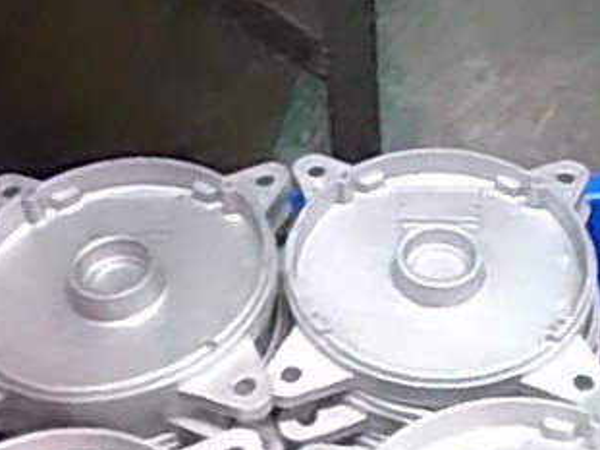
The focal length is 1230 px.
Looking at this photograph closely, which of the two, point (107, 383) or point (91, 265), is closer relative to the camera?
point (107, 383)

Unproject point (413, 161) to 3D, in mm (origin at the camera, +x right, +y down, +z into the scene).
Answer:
(57, -32, 615)

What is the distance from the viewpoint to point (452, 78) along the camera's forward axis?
3.899 feet

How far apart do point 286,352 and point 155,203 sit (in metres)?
0.111

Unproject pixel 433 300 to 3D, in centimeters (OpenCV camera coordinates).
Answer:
(6.1, 3.4, 56.0)

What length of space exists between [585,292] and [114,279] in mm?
212

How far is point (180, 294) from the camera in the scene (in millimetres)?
561

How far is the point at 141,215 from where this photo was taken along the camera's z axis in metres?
0.602

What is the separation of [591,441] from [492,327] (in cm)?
7.0

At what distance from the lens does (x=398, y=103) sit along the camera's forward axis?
120.9 centimetres

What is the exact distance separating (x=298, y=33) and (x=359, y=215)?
28.5cm

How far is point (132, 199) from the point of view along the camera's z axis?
0.606m

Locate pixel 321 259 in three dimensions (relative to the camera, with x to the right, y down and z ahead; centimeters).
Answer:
(1.0, 1.6, 58.0)

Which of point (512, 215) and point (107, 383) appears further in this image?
point (512, 215)

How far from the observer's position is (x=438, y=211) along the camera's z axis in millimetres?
604

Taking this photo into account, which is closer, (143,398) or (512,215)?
(143,398)

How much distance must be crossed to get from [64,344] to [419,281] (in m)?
0.159

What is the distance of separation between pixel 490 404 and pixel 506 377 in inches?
0.74

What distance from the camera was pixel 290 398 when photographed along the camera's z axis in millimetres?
536

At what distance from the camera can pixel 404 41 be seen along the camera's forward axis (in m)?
1.222

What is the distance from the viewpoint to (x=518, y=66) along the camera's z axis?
3.902ft
